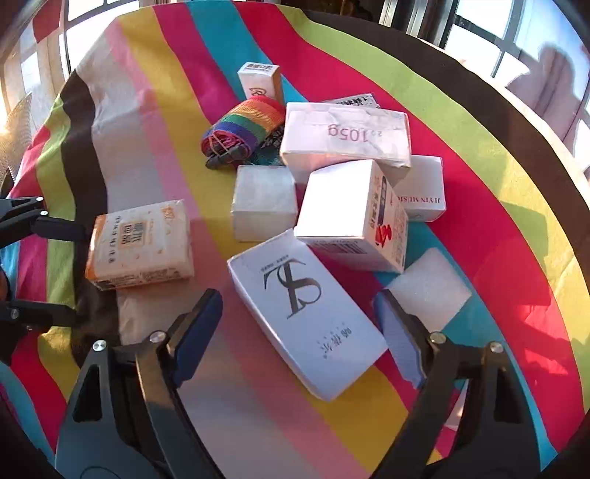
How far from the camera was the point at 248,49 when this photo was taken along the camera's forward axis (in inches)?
8.25

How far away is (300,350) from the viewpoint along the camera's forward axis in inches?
3.40

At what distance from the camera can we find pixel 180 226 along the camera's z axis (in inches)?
4.58

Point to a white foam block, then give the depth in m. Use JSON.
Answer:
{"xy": [429, 290], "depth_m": 0.115}

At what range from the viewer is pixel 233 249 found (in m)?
0.144

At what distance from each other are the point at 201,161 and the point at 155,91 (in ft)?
0.387

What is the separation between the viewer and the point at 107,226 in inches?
4.19

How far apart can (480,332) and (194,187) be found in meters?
0.256

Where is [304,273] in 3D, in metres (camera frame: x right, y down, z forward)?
(0.004, 0.018, 0.104)

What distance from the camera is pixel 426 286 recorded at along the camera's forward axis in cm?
11.7

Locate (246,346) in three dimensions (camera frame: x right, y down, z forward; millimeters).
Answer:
(-27, 60, 111)

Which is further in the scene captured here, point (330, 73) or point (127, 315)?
point (330, 73)

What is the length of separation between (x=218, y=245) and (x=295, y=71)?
22.0 cm

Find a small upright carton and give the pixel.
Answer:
(260, 79)

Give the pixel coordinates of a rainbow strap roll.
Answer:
(243, 127)

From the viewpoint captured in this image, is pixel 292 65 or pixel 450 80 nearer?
pixel 450 80

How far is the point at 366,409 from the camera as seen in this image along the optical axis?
0.315 feet

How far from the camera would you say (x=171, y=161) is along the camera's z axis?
0.182 meters
